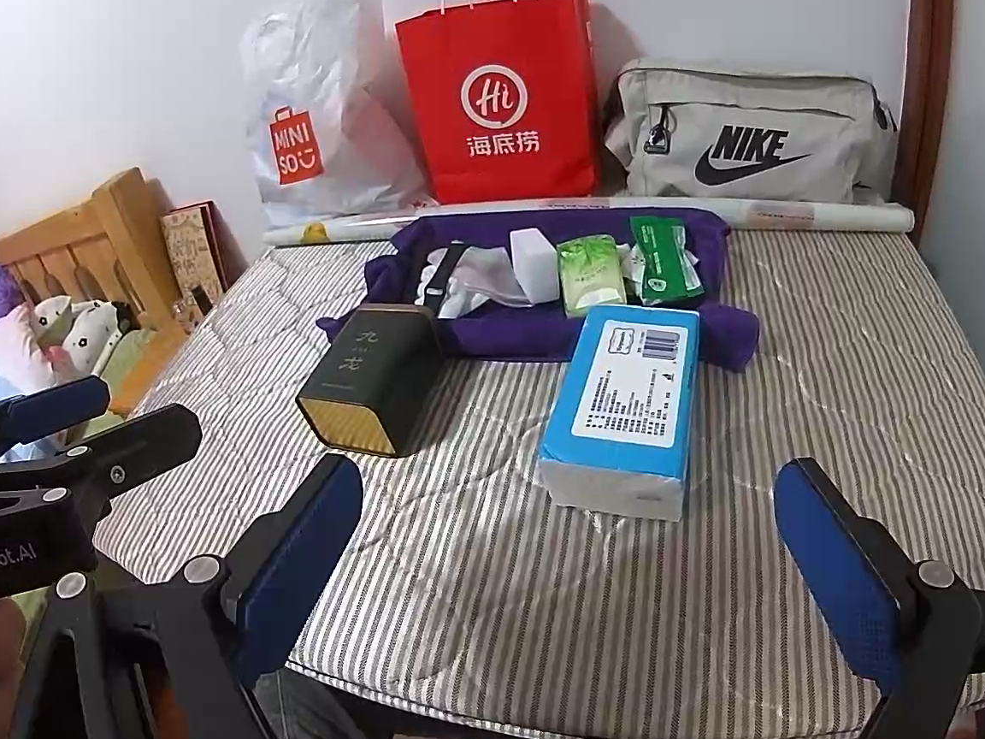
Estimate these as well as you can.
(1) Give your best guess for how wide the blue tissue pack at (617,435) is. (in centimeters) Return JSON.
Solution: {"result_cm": 8.9}
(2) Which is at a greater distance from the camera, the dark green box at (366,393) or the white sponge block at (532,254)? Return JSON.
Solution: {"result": "white sponge block"}
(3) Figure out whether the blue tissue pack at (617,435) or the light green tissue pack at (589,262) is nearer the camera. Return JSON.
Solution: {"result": "blue tissue pack"}
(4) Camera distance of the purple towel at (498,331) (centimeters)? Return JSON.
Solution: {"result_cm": 45.3}
